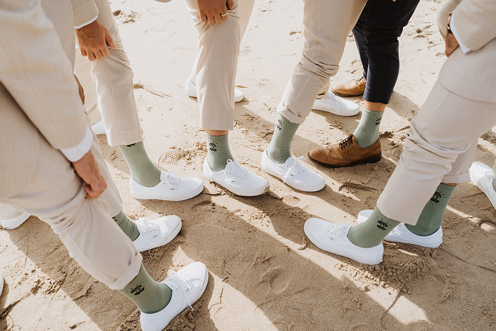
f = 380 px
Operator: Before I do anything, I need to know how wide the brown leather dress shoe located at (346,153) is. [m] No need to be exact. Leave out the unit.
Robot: 0.1
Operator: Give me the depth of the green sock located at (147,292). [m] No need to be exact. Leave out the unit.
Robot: 1.0
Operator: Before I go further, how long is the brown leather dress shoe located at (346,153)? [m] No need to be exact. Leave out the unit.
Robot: 0.3
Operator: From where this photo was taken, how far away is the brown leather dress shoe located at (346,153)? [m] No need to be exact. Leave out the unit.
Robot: 1.6
